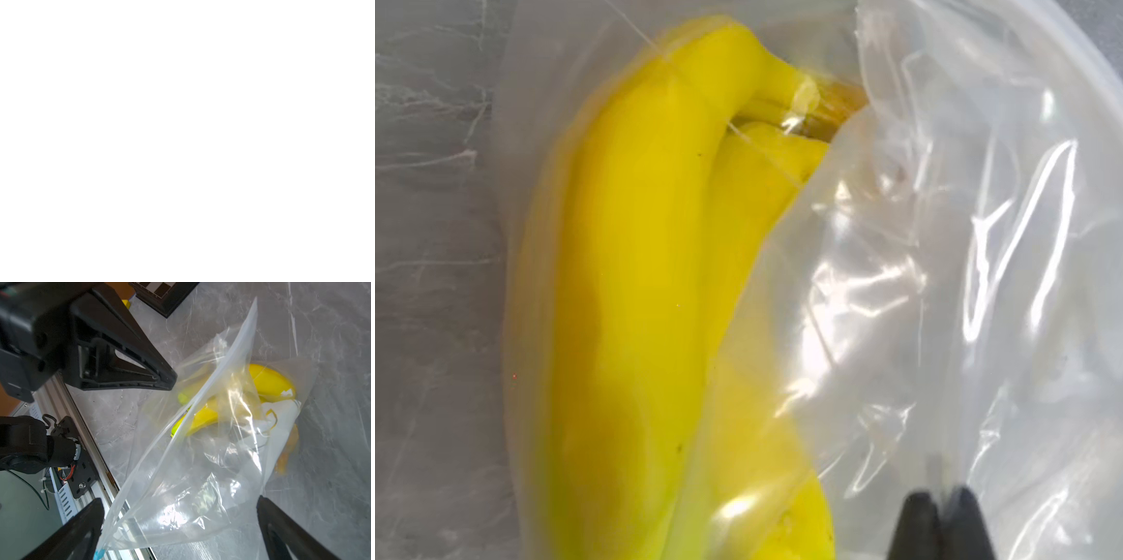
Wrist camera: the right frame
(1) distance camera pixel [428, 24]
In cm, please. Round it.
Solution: roughly 28cm
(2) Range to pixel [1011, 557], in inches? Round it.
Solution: roughly 11in
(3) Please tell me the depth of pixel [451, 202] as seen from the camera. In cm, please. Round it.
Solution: roughly 27cm
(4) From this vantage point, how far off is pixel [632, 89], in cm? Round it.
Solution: roughly 20cm
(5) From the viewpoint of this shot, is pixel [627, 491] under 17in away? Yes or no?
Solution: yes
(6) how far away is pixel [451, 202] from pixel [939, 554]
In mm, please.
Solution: roughly 227mm
